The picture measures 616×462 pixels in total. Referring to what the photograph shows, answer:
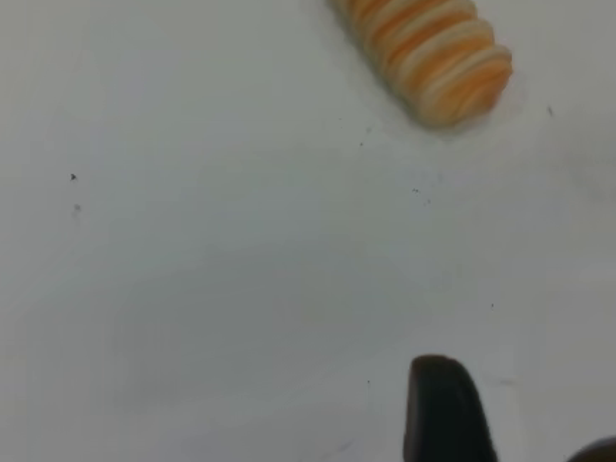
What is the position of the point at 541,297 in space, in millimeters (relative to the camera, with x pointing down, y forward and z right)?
(34, 452, 119)

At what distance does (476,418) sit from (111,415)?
0.354 metres

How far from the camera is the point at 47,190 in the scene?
1.604ft

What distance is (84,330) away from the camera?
0.451 m

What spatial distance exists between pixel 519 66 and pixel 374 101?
88mm

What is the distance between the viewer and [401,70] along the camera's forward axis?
19.08 inches

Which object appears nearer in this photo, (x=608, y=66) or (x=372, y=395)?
(x=372, y=395)

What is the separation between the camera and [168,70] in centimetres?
52.3

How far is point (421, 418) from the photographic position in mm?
106

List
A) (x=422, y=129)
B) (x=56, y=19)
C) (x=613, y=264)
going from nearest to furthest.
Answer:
(x=613, y=264) → (x=422, y=129) → (x=56, y=19)

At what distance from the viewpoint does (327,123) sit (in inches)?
19.80

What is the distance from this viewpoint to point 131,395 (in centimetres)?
43.5

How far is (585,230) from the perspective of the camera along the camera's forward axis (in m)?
0.468

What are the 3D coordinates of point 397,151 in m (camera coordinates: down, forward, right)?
(-0.045, 0.493, 0.050)

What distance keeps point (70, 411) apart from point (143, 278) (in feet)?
0.252

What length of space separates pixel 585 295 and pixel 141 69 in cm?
28.4

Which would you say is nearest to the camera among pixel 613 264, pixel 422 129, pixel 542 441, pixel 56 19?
pixel 542 441

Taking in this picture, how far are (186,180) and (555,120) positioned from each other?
21.1 centimetres

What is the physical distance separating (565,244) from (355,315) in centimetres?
11.7

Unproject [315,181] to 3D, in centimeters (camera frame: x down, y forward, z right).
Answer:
(-2.8, 48.6, 0.4)

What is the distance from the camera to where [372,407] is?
1.408 feet

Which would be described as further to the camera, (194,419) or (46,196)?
(46,196)

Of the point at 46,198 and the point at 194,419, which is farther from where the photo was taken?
the point at 46,198
